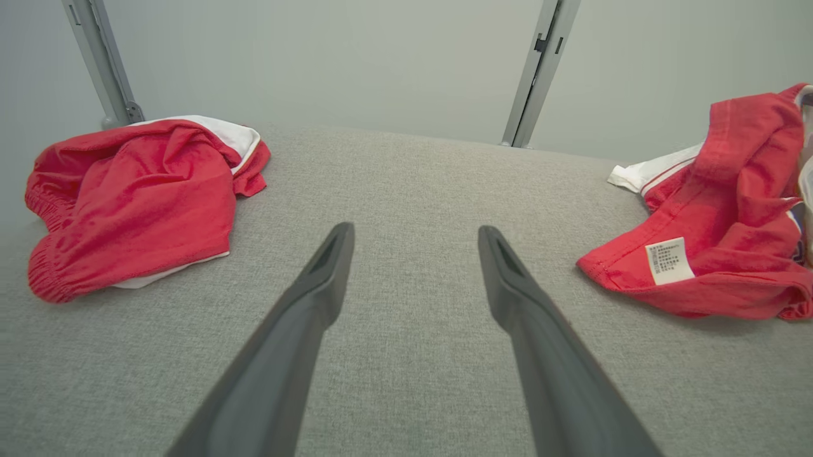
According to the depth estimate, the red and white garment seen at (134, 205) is 20.3 centimetres from the camera.
